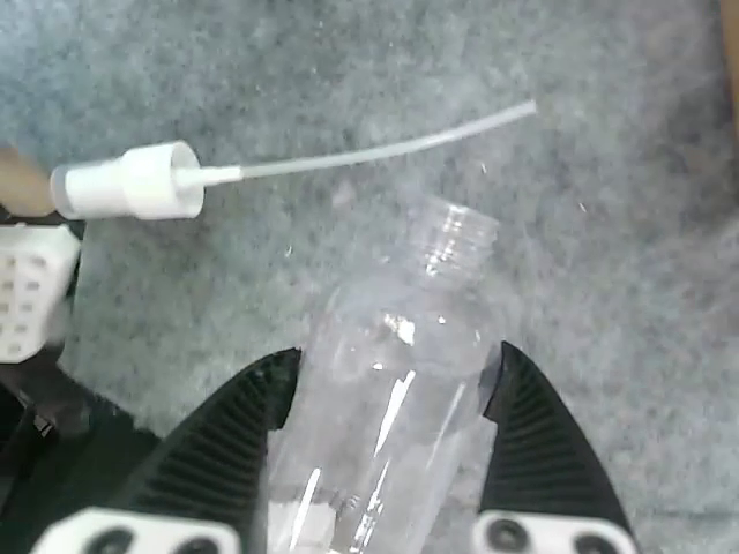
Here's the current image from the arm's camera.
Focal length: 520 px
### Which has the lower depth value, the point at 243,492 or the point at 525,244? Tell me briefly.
The closer one is the point at 243,492.

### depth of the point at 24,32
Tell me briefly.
It's 154 mm away.

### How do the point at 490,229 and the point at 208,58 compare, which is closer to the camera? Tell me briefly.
The point at 208,58 is closer.

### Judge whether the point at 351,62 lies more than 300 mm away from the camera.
no

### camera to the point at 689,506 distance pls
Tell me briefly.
243 mm from the camera.

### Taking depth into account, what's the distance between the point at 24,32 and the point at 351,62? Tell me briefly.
Roughly 98 mm in a straight line.

